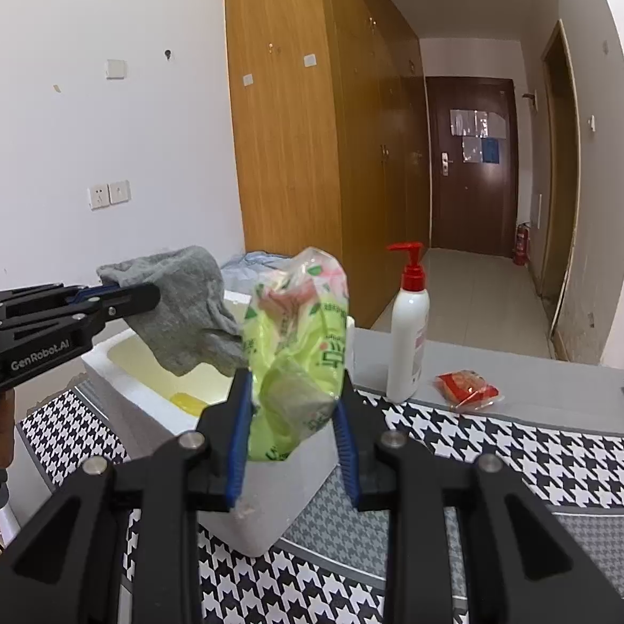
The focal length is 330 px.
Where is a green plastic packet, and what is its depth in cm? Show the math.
Pixel: (295, 352)
Edges: (247, 354), (345, 354)
Size in the image = 345 - 247 = 98 px
True size ~ 3.6 cm
Distance = focal length * true size / size in the image = 330 * 3.6 / 98 = 12.1 cm
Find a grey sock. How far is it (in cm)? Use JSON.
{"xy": [184, 314], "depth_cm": 22.7}
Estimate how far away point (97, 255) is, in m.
1.089
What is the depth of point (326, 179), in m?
1.406
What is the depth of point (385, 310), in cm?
227.0
